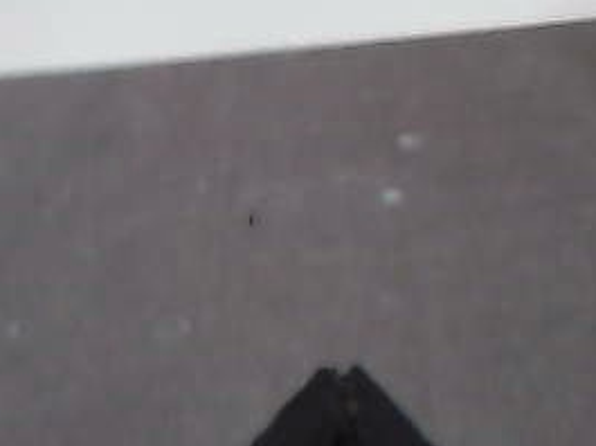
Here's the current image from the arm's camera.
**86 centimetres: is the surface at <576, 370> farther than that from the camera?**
no

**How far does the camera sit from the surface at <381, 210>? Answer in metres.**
about 0.543 metres

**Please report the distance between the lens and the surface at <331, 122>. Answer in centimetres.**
about 65.3 centimetres

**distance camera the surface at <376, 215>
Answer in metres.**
about 0.539 metres

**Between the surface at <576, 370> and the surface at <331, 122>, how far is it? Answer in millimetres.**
about 291 millimetres

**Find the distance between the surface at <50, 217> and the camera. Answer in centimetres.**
about 57.8 centimetres

